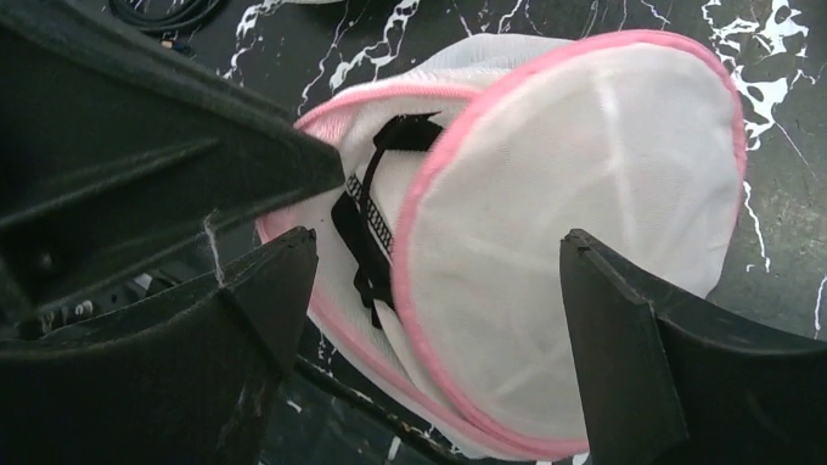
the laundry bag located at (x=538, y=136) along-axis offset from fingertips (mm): 27
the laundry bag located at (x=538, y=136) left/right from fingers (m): 0.031 to the right
